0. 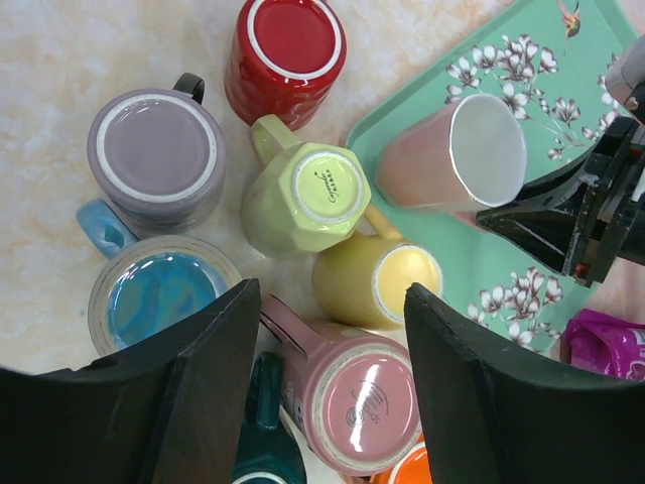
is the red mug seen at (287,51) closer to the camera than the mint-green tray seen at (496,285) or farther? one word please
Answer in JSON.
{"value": "closer"}
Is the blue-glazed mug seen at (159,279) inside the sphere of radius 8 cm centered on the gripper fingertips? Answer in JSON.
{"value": false}
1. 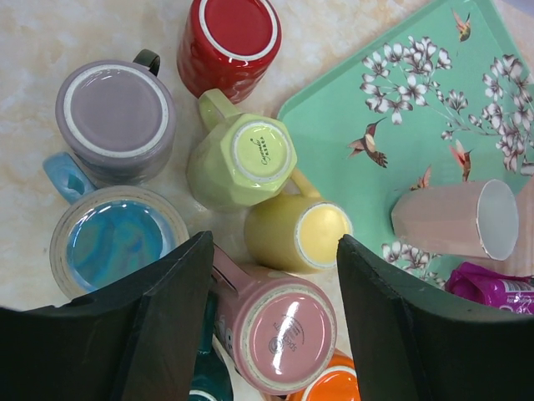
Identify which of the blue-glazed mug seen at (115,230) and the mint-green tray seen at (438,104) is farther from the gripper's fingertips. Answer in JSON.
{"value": "mint-green tray"}
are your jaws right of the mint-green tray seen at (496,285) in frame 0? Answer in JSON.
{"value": false}
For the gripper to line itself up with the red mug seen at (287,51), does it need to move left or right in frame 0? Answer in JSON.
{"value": "left"}
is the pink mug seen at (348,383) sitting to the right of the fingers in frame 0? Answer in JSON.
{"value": true}
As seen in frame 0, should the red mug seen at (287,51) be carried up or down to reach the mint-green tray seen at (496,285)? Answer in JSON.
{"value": "down"}
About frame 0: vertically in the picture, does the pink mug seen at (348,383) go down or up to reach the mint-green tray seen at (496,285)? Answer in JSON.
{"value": "up"}
